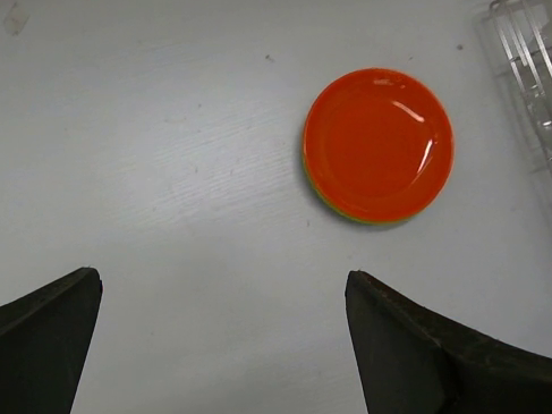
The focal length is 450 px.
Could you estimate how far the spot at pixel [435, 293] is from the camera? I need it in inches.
18.4 inches
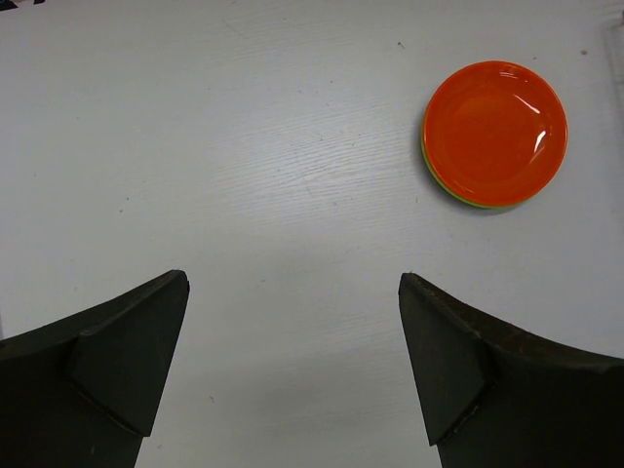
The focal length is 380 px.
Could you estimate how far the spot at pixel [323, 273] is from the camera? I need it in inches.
16.6 inches
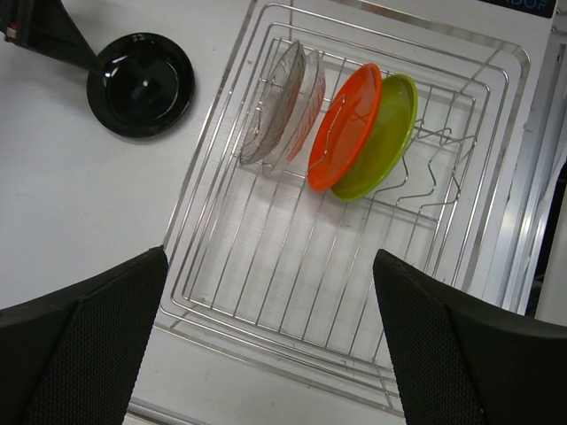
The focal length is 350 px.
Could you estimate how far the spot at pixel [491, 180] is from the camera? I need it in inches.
18.2 inches
